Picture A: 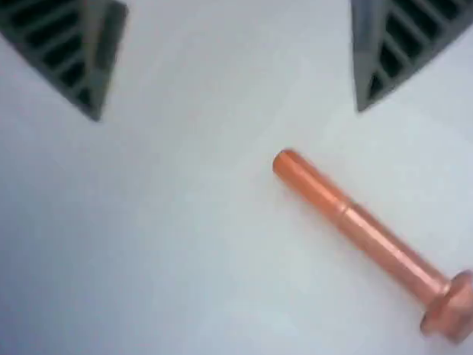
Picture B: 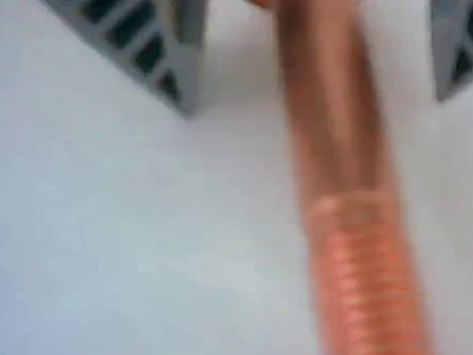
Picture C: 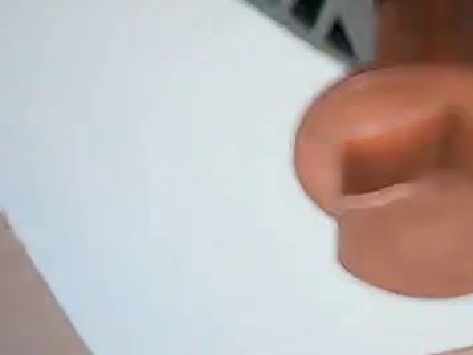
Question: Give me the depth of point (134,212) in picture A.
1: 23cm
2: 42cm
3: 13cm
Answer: 1

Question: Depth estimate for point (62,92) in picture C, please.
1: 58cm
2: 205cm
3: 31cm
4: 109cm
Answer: 3

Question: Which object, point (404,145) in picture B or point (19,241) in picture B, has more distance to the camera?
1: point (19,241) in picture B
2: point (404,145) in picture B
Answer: 1

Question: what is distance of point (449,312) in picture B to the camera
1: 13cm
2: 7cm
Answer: 1

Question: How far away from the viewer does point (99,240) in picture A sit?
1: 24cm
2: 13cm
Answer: 1

